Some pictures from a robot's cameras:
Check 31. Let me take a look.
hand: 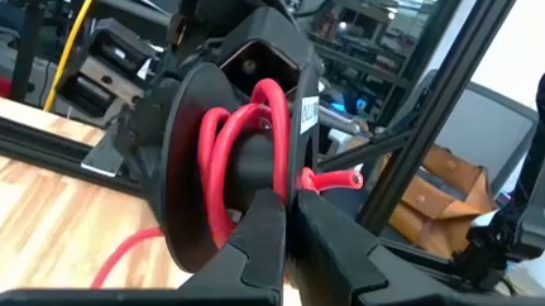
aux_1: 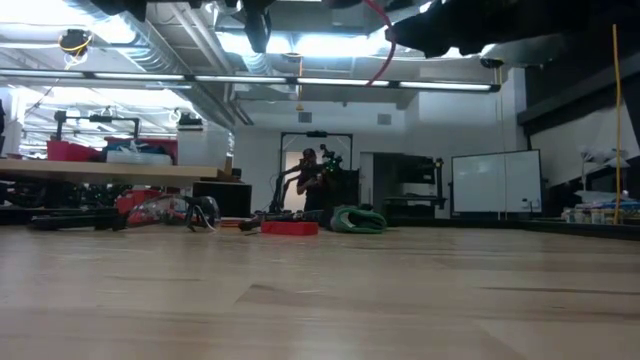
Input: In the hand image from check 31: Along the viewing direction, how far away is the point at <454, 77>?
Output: approximately 57.9 centimeters
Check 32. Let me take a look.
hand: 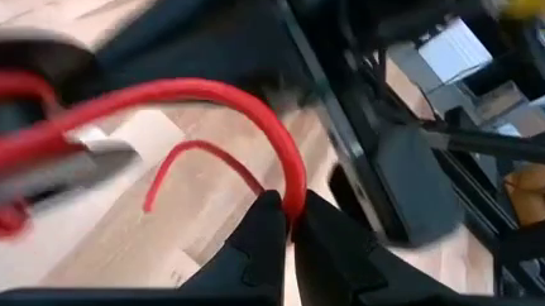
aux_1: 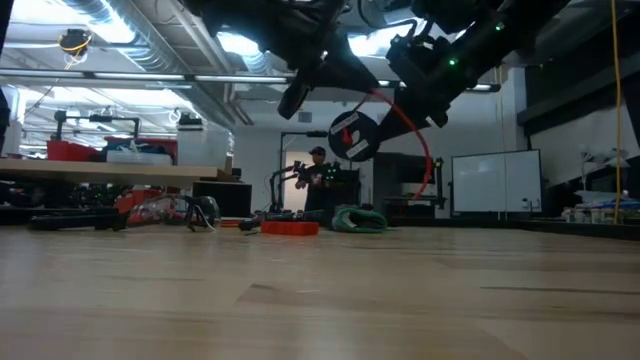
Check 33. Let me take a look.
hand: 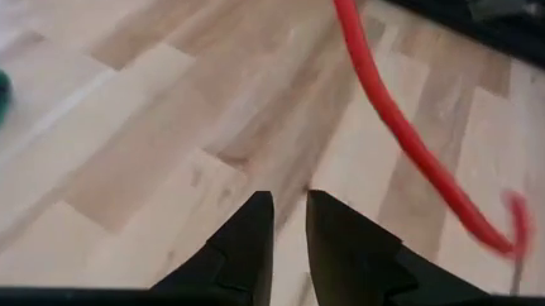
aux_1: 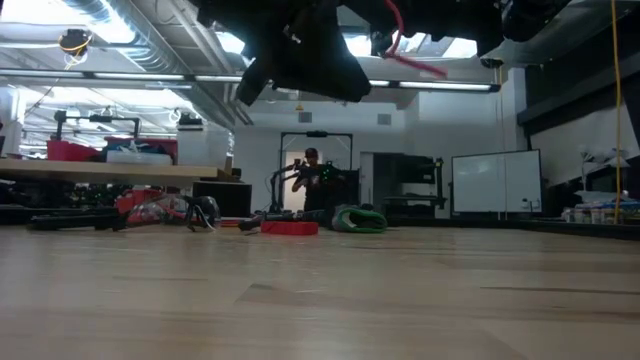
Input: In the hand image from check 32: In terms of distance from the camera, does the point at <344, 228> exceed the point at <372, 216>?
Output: no
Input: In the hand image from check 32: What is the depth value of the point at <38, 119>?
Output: approximately 11.6 centimeters
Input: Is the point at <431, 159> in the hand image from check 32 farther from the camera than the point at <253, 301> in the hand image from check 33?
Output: yes
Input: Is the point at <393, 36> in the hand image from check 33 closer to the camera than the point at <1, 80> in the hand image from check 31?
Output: yes
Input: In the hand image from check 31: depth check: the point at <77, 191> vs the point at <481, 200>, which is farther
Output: the point at <481, 200>
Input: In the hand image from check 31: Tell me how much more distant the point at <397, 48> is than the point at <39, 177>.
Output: approximately 320.4 centimeters
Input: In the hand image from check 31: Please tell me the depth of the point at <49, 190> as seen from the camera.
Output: approximately 52.6 centimeters
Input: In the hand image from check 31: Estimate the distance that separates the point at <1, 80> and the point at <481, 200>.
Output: approximately 254.0 centimeters
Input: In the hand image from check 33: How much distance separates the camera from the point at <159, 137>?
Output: approximately 28.3 centimeters
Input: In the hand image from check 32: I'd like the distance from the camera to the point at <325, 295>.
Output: approximately 7.2 centimeters
